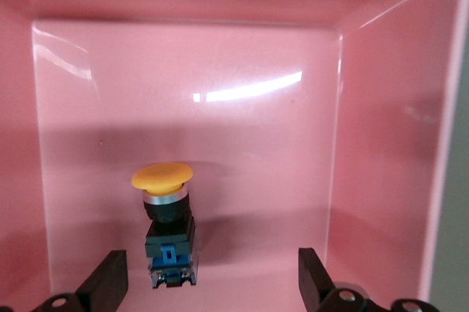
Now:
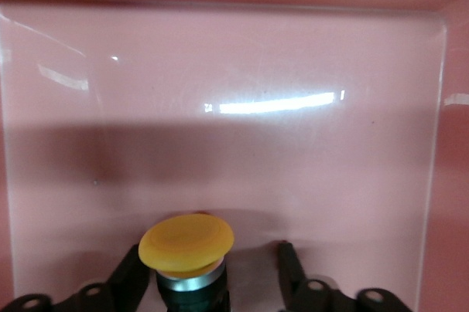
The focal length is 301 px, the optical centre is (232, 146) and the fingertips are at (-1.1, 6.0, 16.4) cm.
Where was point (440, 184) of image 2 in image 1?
[340, 144]
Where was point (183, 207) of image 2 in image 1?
[163, 159]
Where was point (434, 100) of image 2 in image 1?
[335, 86]
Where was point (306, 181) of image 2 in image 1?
[248, 142]
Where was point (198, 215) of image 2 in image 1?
[173, 164]
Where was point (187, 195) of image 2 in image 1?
[165, 151]
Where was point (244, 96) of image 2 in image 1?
[202, 83]
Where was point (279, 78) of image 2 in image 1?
[227, 71]
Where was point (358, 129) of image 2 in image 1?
[282, 106]
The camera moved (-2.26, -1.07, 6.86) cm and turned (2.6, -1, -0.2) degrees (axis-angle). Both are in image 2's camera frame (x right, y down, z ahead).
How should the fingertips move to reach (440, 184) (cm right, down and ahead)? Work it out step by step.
In image 1: (340, 144)
Lens distortion: small
With the camera's turn undone = (340, 144) rotated by (-2.6, 1, 0.2) degrees = (346, 158)
Disparity in x = 346 − 440 = -94 px
Pixels from centre = 346 − 232 = 114 px
Depth = (focal length × move right − pixels from centre × move ahead) / disparity = (301 × (-2.26) − 114 × 6.86) / (-94) = (-680.26 − 782.04) / (-94) = -1462.3 / (-94) = 15.6 cm
Right of the camera ≈ 11.0 cm
Down from the camera ≈ 2.0 cm
From the fingertips = (right, down, depth) − fingertips = (11.0, 2.0, 15.6) − (-1.1, 6.0, 16.4) = (12.1, -4.0, -0.8) cm
Between the fingers? no
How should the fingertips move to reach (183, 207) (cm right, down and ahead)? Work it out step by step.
In image 1: (163, 159)
Lens distortion: small
With the camera's turn undone = (163, 159) rotated by (-2.6, 1, 0.2) degrees = (168, 172)
Disparity in y = 172 − 207 = -35 px
Pixels from centre = 172 − 146 = 26 px
Depth = (focal length × move down − pixels from centre × move ahead) / disparity = (301 × (-1.07) − 26 × 6.86) / (-35) = (-322.07 − 178.36) / (-35) = -500.43 / (-35) = 14.3 cm
Right of the camera = (x − centre x) × depth / focal length = (183 − 232) × 14.3 / 301 = -2.3 cm
Down from the camera = (y − centre y) × depth / focal length = (207 − 146) × 14.3 / 301 = 2.9 cm
From the fingertips = (right, down, depth) − fingertips = (-2.3, 2.9, 14.3) − (-1.1, 6.0, 16.4) = (-1.2, -3.1, -2.1) cm
Between the fingers? no
